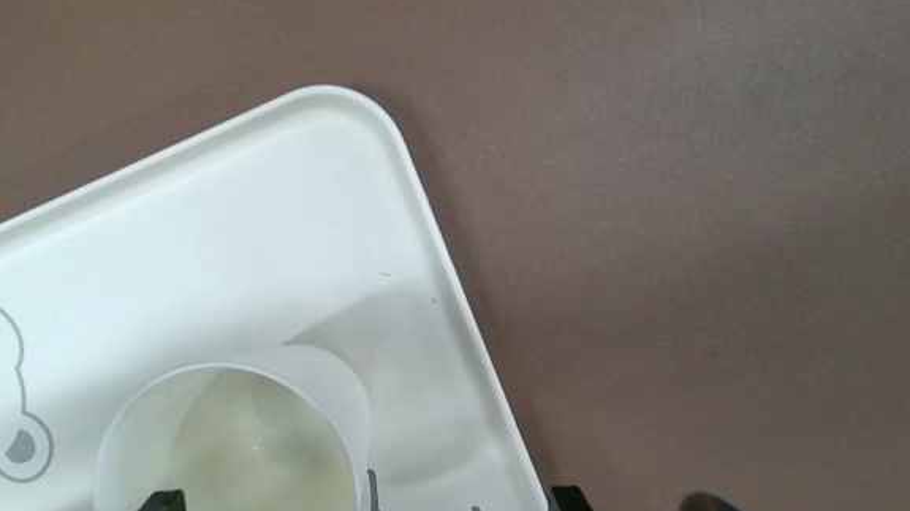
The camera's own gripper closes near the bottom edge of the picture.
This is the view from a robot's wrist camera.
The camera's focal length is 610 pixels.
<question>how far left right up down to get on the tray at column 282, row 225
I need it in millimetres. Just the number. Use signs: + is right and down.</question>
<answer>(-38, -69)</answer>
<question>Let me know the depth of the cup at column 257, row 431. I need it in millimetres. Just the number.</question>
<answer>254</answer>
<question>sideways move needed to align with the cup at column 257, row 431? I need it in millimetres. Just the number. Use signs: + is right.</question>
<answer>-51</answer>
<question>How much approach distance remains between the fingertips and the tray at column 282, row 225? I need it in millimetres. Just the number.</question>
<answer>91</answer>
